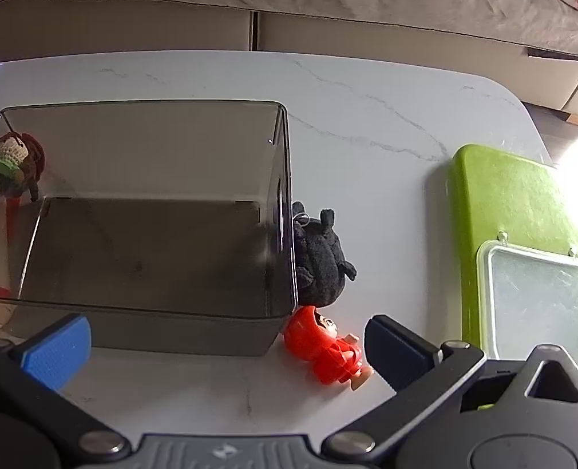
Where in the image can you see a green board? Format: JSON
=> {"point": [506, 199]}
At which pixel can you see a white marble table, and how far away, in centimeters? Format: JSON
=> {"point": [368, 119], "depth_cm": 59.9}
Compare the depth of the surface at [73, 197] and the surface at [504, 129]. Which is farther? Format: JSON
=> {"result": "surface at [504, 129]"}
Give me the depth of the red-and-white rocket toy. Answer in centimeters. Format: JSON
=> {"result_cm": null}
I'm trying to figure out if the surface at [174, 36] or the surface at [564, 253] is closer to the camera. Which? Format: JSON
=> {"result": "surface at [564, 253]"}
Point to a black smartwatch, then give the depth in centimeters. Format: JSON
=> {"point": null, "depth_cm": null}
